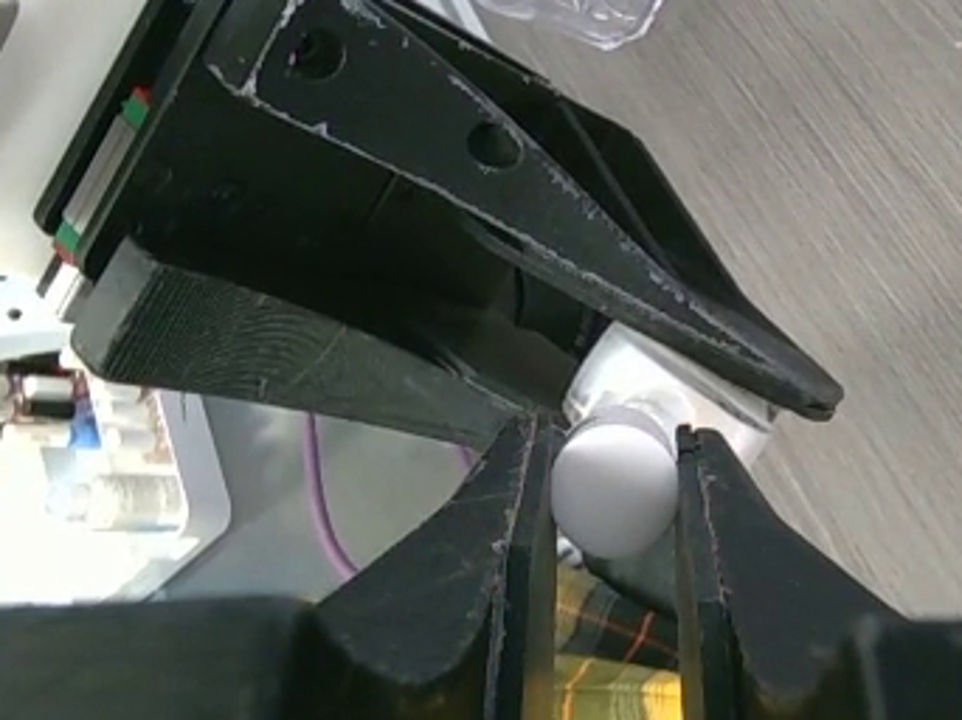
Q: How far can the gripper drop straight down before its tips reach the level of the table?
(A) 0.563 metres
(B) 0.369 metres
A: B
